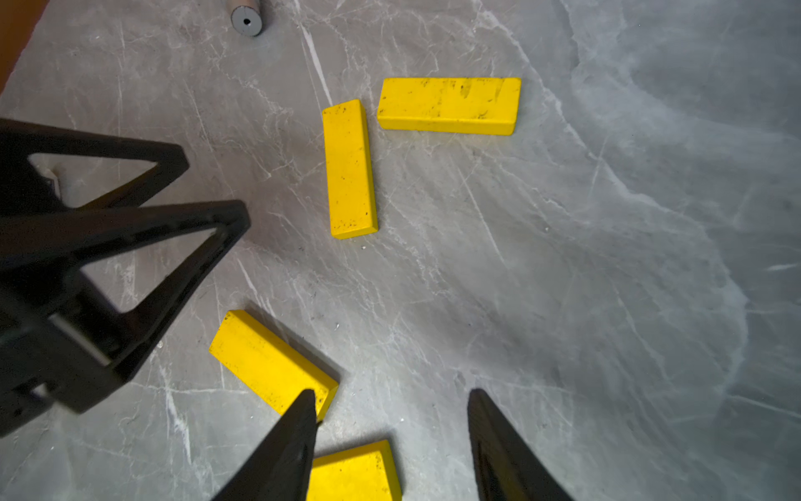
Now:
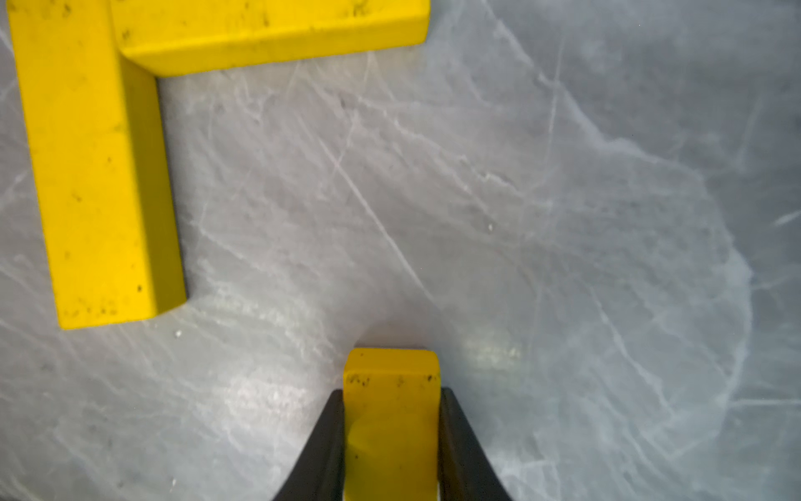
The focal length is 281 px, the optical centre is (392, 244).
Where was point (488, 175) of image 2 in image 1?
[549, 200]
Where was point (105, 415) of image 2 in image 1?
[318, 279]
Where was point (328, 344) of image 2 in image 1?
[437, 272]
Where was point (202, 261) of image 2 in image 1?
[385, 214]
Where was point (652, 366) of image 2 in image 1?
[656, 346]
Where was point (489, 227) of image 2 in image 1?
[546, 228]
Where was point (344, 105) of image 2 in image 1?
[474, 154]
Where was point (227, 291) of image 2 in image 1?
[393, 232]
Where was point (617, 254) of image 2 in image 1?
[633, 262]
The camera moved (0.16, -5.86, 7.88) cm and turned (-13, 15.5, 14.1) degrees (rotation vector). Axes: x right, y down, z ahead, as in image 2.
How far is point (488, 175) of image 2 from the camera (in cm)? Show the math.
In image 1: (549, 200)
Lens distortion: small
Corrected for the turn = (549, 200) rotated by (13, -15.5, -14.1) degrees = (446, 112)
Shift in y = 112 - 175 = -63 px
Pixels from centre = 112 - 244 = -132 px
Depth = (focal length * move down - pixels from centre * move ahead) / shift = (281 * (-5.86) - (-132) * 7.88) / (-63) = (-1646.66 - (-1040.16)) / (-63) = -606.5 / (-63) = 9.6 cm
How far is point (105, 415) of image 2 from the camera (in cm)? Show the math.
In image 1: (318, 279)
Lens distortion: small, but non-square pixels can throw off triangulation
Depth by eye ~ 10.1 cm
